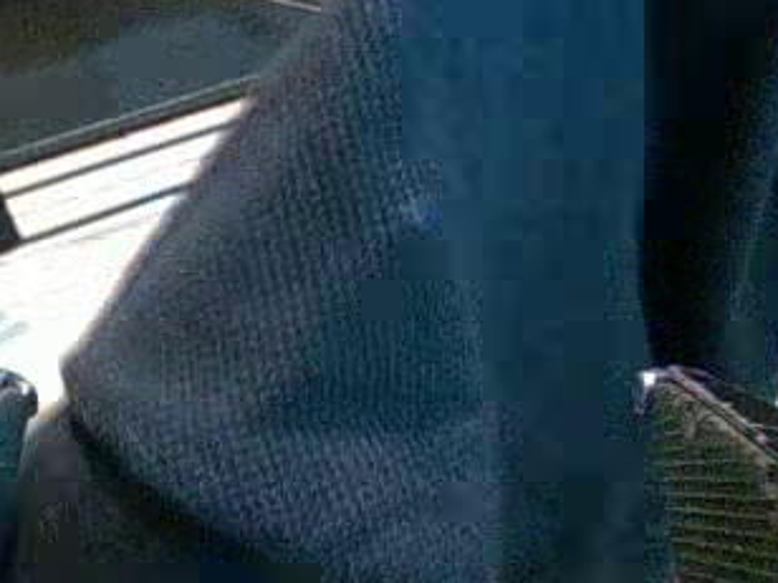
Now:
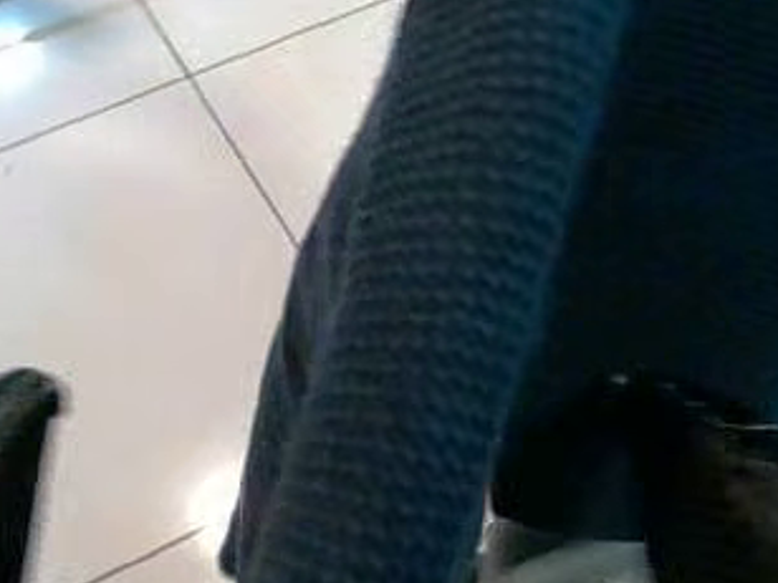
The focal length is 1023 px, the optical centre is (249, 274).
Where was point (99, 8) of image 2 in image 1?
hidden
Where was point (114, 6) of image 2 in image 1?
hidden
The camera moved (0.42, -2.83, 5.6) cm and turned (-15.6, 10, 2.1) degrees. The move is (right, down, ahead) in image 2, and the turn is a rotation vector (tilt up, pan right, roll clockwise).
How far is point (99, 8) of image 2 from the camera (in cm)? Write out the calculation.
Match in image 1: hidden, so can't triangulate
Estimated depth ≈ 116.3 cm
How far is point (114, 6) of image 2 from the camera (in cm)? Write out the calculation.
Match in image 1: hidden, so can't triangulate
Estimated depth ≈ 116.6 cm
